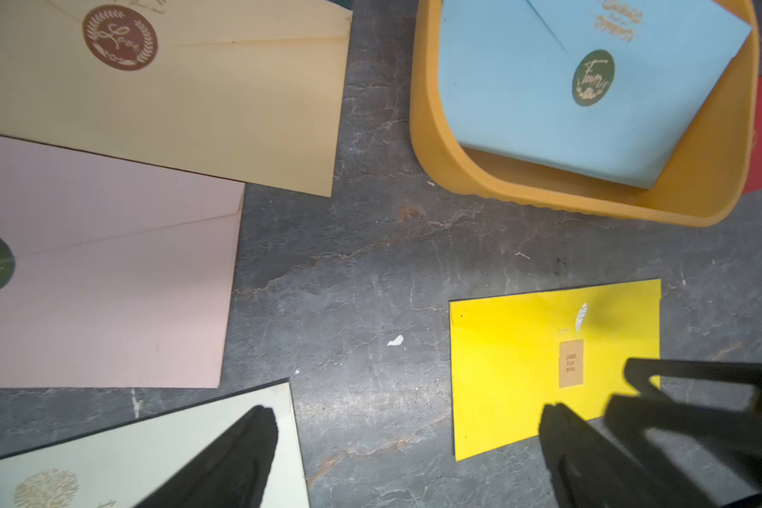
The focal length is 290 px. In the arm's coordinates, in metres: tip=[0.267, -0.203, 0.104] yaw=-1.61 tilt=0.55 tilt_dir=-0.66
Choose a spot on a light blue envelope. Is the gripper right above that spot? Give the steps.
Light blue envelope: at (576, 82)
Going straight down, the gripper lands at: (357, 331)
Offset right in the image ~ 0.138 m
Offset up in the image ~ 0.152 m
Image right, in the arm's axes = (cos(yaw), sin(yaw)) = (cos(-1.61), sin(-1.61)) = (-0.039, -0.999)
Image up, in the arm's axes = (-sin(yaw), cos(yaw)) = (0.999, -0.039)
Move = offset right * image right + offset up * image up = 0.138 * (-0.039, -0.999) + 0.152 * (0.999, -0.039) = (0.146, -0.144) m
Goal = tip + move = (0.267, -0.203) + (0.146, -0.144) = (0.413, -0.347) m
Distance to move = sqrt(0.146**2 + (-0.144)**2) = 0.205 m
Lined up (within 0.02 m)? 0.205 >= 0.02, so no
